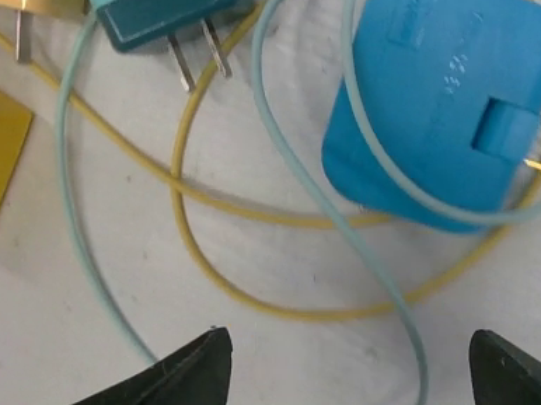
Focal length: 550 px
Does the blue adapter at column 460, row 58 fall inside the left half of the frame?
Answer:
No
With 12 o'clock as straight ahead, which is closer to the direction of the blue adapter for a viewer in front of the camera looking back at it: 3 o'clock or 9 o'clock?
Answer:
9 o'clock
